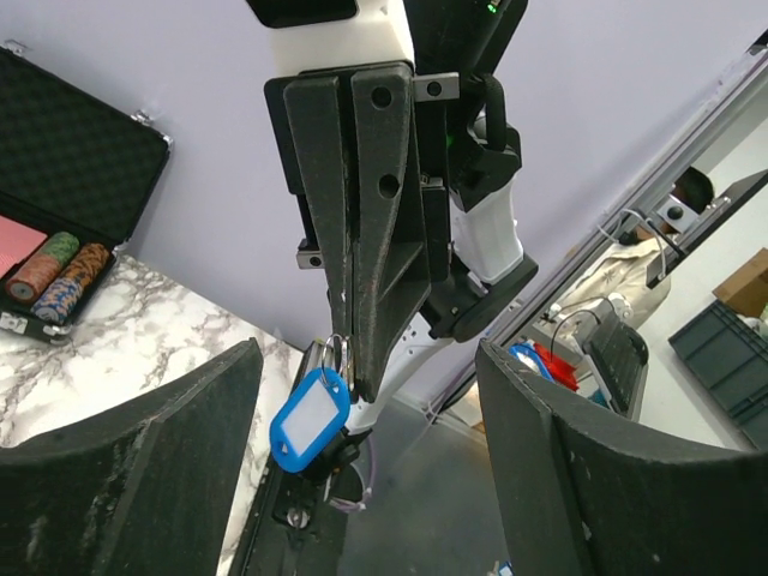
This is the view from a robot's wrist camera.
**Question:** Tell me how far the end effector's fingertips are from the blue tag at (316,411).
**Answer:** About 2.7 centimetres straight-line.

